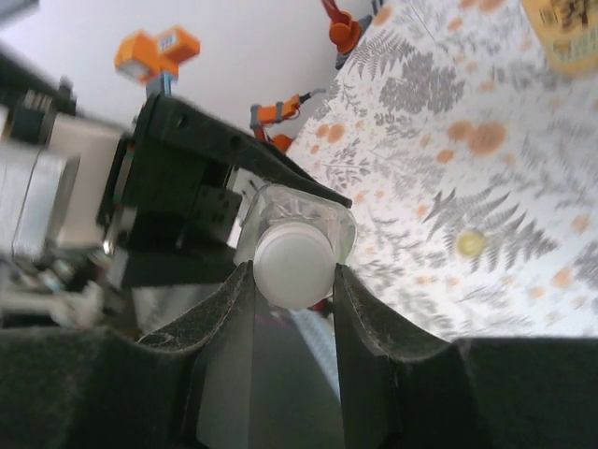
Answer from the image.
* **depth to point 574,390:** 3.1 centimeters
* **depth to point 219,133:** 19.4 centimeters
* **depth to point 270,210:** 17.9 centimeters
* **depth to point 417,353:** 4.2 centimeters
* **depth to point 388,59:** 64.3 centimeters
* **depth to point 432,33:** 58.6 centimeters
